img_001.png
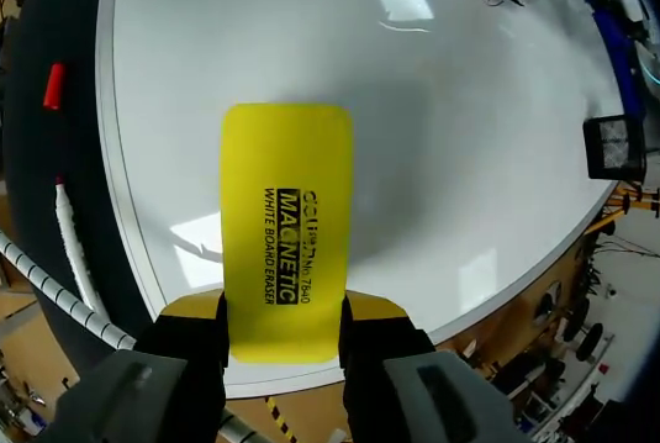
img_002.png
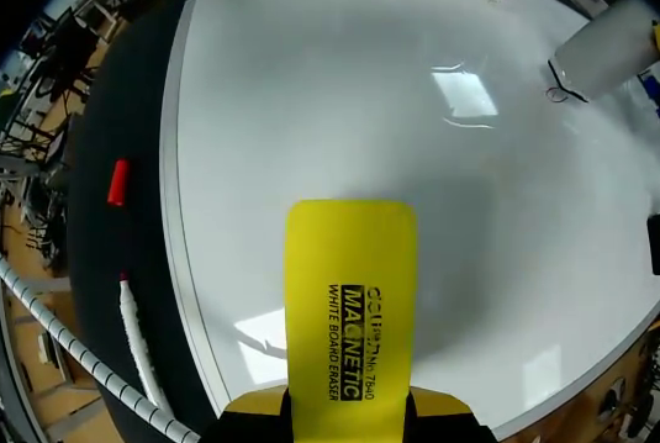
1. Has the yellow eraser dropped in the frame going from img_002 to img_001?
no
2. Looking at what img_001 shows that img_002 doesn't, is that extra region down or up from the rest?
down
